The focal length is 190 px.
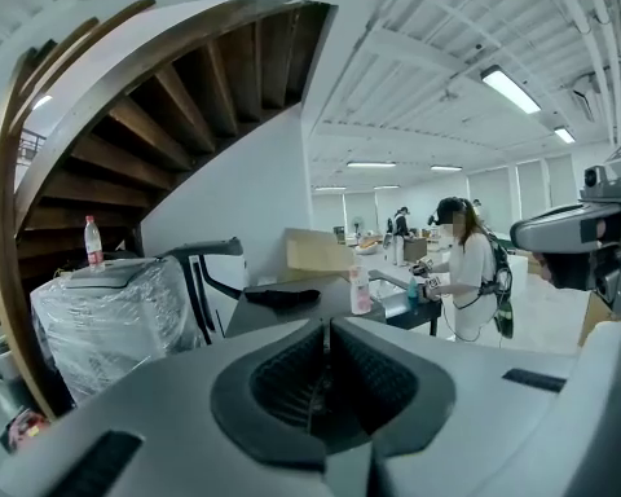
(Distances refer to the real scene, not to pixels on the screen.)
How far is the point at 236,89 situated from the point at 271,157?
739 millimetres

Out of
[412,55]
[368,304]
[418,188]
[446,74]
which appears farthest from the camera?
[418,188]

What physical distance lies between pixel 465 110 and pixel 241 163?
297.1 centimetres

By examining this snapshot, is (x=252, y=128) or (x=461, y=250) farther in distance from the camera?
(x=252, y=128)

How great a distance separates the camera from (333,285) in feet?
3.285

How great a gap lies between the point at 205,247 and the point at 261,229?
0.636 meters

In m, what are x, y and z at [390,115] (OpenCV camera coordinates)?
(1.083, -1.793, 2.164)

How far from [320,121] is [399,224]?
3.629 meters

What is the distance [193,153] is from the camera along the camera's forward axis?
4.965 ft

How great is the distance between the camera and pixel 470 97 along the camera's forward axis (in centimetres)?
150.5

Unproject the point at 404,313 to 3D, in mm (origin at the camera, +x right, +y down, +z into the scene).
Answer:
(606, 440, 1183)

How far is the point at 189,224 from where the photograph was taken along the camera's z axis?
170.0cm

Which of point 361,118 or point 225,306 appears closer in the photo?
point 225,306

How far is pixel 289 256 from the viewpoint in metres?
1.405

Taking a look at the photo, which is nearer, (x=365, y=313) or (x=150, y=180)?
(x=365, y=313)

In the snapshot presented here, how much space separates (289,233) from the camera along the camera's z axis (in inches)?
75.05

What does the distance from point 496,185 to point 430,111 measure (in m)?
3.181

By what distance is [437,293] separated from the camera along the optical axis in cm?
113.8

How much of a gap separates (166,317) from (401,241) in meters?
4.896

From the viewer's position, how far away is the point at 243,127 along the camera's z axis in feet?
5.303

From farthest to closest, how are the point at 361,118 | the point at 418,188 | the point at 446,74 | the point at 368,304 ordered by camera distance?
1. the point at 418,188
2. the point at 361,118
3. the point at 446,74
4. the point at 368,304

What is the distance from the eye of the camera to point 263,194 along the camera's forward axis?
182.8 centimetres

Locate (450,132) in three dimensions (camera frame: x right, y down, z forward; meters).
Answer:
(2.400, -1.925, 2.500)
